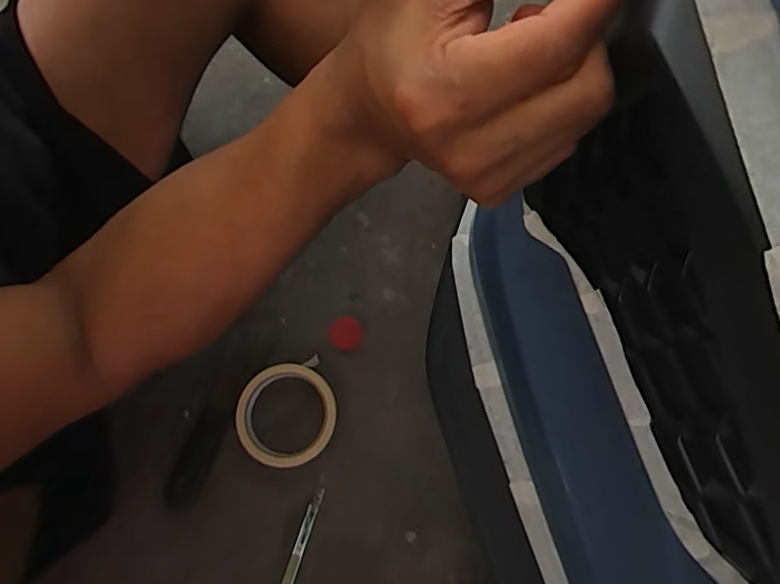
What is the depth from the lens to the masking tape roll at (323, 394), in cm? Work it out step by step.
Opposite edges: (285, 362), (285, 469)
Physical size across the line of sight ≈ 10.9 cm
Size in pixels = 469 - 362 = 107 px
Focal length ≈ 550 px
Depth = focal length * physical size / size in pixels = 550 * 10.9 / 107 = 56.0 cm
